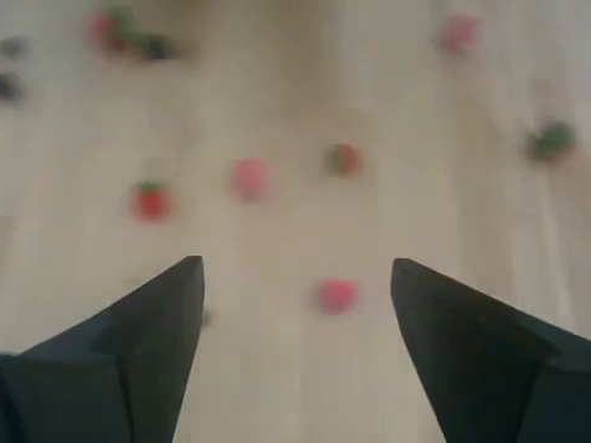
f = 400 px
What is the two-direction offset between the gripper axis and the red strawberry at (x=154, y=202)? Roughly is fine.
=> left 10 centimeters; down 4 centimeters
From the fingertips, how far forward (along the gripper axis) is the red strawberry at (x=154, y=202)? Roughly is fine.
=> 22 centimeters
